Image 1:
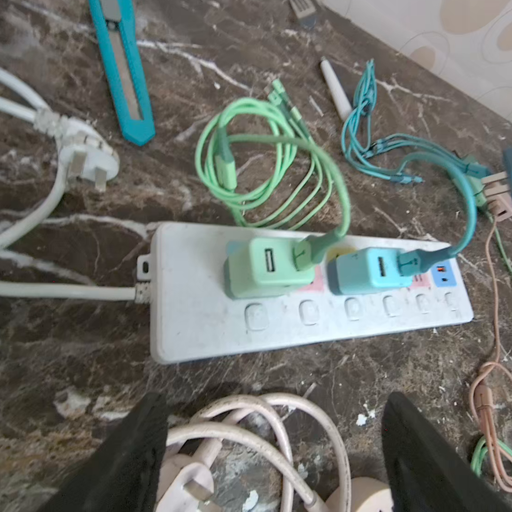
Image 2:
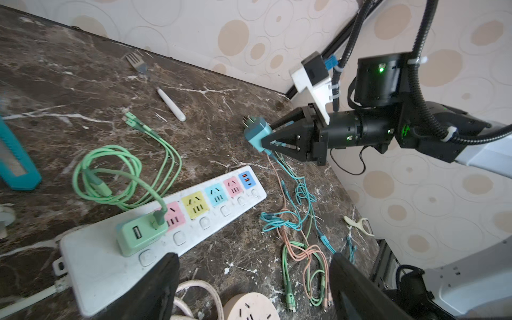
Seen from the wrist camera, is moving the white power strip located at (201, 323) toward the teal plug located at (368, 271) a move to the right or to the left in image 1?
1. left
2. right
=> 2
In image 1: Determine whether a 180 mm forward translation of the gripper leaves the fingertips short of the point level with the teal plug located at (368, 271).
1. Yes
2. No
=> 2
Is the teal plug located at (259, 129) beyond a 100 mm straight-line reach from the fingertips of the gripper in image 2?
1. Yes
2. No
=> 1
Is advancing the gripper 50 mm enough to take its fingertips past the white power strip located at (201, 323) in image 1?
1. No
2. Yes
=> 1
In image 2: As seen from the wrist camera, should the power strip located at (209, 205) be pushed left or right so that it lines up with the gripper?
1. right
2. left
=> 1
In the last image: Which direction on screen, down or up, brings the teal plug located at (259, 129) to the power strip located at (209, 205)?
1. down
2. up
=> 1
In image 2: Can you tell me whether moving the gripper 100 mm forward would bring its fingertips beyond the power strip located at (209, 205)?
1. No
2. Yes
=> 1
